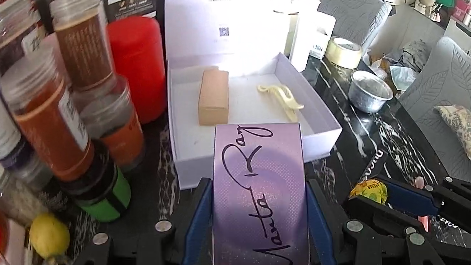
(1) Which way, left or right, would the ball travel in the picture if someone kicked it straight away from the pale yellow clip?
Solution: right
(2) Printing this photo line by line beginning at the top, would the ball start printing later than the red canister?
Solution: yes
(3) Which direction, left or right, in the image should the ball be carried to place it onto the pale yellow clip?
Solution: left
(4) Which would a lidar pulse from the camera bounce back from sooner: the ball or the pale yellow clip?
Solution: the ball
